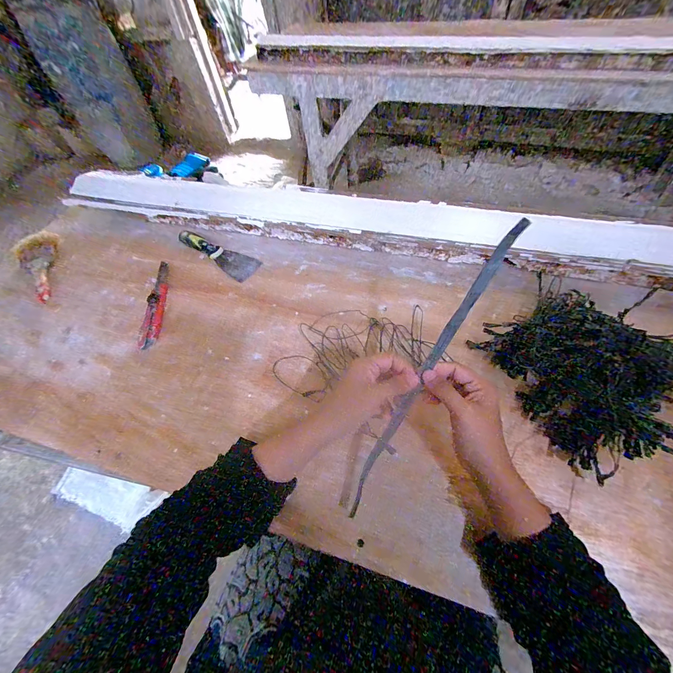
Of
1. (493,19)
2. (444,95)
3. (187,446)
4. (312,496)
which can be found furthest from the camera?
(493,19)

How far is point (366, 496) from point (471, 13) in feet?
7.424

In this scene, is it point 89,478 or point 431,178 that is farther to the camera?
point 431,178

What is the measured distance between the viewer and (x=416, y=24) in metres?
1.630

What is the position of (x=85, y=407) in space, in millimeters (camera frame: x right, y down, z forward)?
(-367, 104, 453)

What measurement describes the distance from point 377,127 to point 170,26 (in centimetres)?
144.2

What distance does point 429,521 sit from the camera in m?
0.341

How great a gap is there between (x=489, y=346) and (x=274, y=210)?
46.3cm

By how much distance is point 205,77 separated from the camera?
209.9 centimetres

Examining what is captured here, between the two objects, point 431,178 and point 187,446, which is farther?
point 431,178

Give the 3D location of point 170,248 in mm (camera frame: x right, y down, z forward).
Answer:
(-336, -178, 623)

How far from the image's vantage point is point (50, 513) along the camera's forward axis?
3.599 feet

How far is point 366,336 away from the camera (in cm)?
47.4

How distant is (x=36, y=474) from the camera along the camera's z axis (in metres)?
1.210

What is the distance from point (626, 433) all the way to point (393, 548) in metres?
0.281

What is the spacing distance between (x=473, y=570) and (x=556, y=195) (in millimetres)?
2399

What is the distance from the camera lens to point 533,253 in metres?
0.468

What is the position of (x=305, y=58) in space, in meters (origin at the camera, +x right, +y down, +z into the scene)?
(-0.113, -1.009, 1.112)

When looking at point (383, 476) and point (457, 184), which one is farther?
point (457, 184)

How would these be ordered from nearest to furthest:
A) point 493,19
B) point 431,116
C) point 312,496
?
1. point 312,496
2. point 493,19
3. point 431,116

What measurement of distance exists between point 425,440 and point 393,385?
9.9cm

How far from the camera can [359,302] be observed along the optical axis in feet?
1.688

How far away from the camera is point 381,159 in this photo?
2099mm
